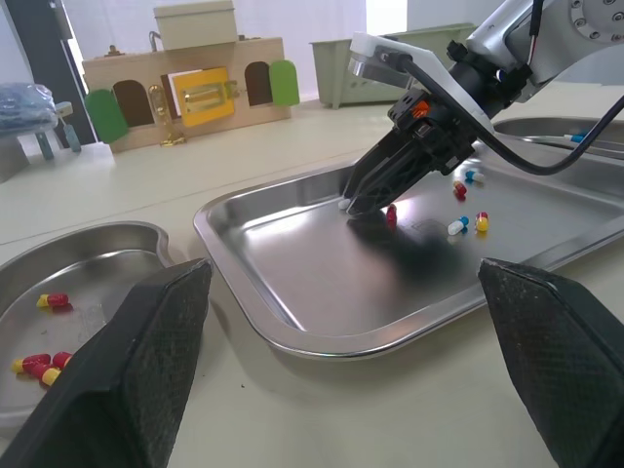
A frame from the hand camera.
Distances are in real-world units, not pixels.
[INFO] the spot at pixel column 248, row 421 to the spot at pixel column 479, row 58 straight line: 25.5 centimetres
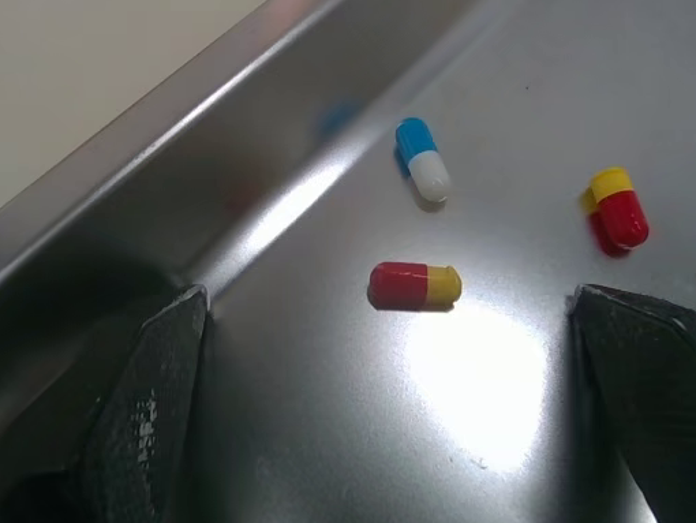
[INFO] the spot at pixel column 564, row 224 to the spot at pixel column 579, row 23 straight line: 6.2 centimetres
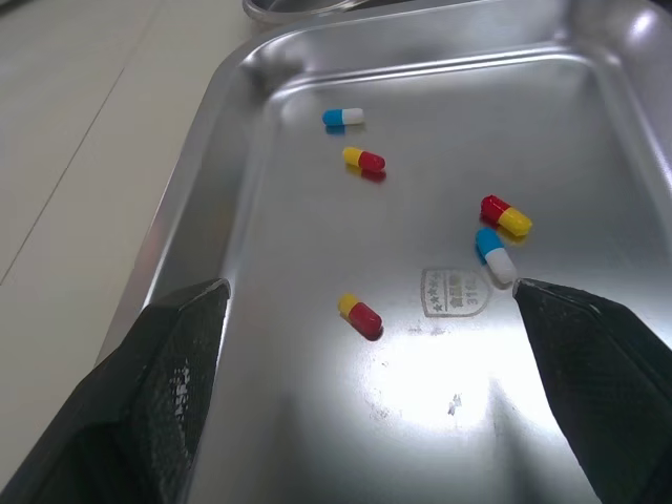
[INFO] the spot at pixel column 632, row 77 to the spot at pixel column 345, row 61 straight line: 13.1 centimetres
